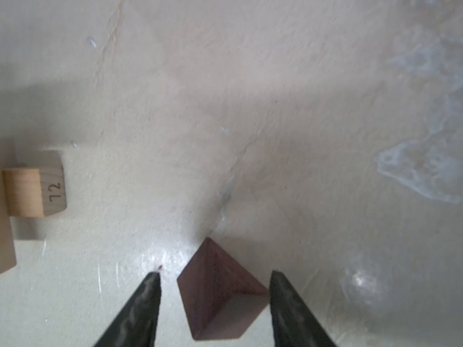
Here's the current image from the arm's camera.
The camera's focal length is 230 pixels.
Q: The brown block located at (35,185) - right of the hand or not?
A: nope
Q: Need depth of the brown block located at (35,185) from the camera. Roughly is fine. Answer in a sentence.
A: The z-distance from the camera to the brown block located at (35,185) is 12 centimetres.
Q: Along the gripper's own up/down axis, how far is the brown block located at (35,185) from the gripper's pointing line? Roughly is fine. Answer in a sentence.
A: In the tool frame, the up-or-down offset from the tool line to the brown block located at (35,185) is 2 centimetres up.
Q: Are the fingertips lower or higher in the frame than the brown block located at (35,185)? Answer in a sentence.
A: In the frame, the fingertips appear lower than the brown block located at (35,185).
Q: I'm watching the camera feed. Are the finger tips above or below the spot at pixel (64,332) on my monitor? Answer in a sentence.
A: The finger tips appear above the spot at pixel (64,332) in the image.
